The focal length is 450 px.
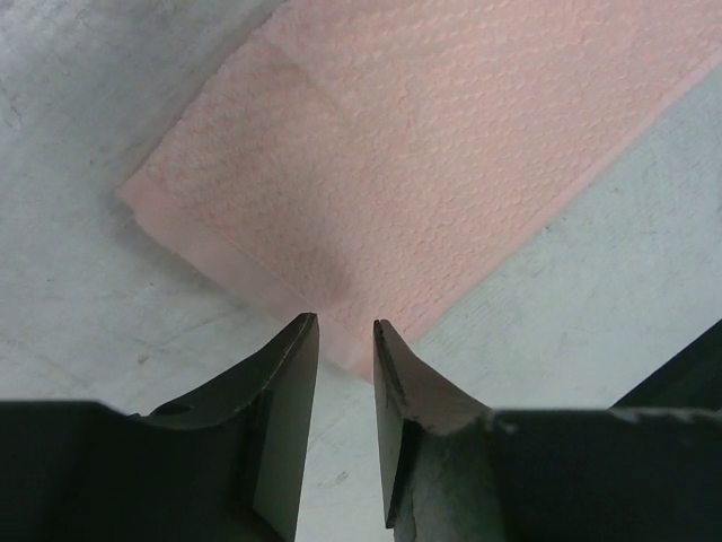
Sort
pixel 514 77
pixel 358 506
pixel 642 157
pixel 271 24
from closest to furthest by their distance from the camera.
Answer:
1. pixel 271 24
2. pixel 514 77
3. pixel 642 157
4. pixel 358 506

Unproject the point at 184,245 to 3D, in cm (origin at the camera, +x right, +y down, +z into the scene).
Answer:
(-5.6, -1.0, 14.2)

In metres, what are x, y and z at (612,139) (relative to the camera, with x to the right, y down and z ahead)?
(0.101, -0.054, 0.175)

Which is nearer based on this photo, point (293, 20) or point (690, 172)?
point (293, 20)

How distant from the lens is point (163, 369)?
0.163 meters

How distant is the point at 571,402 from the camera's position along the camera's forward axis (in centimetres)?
28.5

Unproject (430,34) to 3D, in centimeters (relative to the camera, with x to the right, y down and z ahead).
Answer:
(2.2, -7.3, 13.4)

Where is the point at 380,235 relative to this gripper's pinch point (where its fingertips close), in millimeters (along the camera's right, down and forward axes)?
(13, -32, 15)

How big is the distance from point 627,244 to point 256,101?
0.194 m

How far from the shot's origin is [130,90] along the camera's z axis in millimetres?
115

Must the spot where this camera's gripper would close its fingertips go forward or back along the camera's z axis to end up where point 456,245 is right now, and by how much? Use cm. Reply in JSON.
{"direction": "forward", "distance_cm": 2.9}

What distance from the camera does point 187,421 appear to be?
0.208 ft

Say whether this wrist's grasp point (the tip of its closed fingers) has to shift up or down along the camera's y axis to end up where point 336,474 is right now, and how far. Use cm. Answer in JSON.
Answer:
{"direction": "down", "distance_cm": 8.9}

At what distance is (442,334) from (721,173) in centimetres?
16.3

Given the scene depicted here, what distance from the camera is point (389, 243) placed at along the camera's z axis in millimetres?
168

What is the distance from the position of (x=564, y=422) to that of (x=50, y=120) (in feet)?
0.438

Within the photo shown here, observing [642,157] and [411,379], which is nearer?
[411,379]

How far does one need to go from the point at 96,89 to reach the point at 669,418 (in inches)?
5.28

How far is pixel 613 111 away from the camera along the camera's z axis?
0.169 metres

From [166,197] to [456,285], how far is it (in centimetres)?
11.8

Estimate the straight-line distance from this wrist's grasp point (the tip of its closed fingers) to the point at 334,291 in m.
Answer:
0.024

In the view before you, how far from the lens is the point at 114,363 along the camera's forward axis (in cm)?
15.5

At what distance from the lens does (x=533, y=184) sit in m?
0.174

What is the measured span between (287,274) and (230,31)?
3.07 inches

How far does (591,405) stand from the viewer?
0.978ft

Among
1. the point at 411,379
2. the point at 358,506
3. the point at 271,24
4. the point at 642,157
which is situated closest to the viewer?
the point at 411,379
